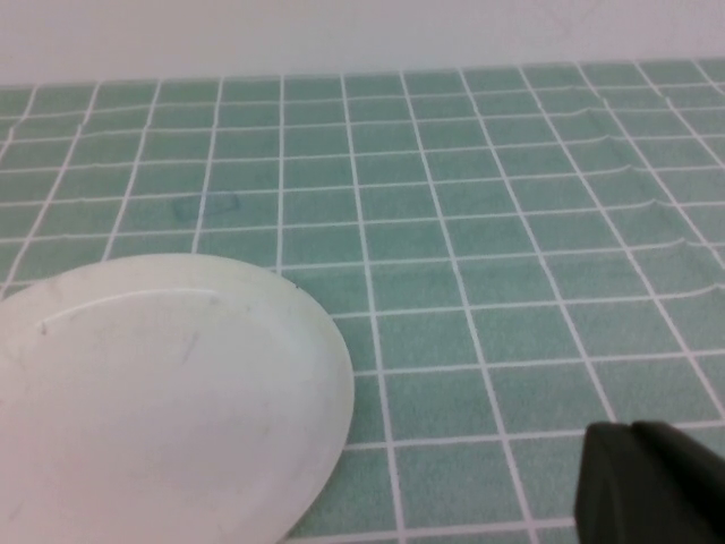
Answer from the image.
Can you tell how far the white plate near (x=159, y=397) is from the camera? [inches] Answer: Somewhere near 12.2 in.
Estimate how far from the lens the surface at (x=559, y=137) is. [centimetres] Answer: Estimated at 47.4 cm.
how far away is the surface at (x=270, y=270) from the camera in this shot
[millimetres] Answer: 376 mm, roughly.
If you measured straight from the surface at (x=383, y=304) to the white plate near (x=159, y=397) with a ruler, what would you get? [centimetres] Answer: The distance is about 12.0 cm.
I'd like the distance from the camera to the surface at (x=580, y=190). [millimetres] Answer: The surface at (x=580, y=190) sits about 429 mm away.
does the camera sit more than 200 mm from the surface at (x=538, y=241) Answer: yes
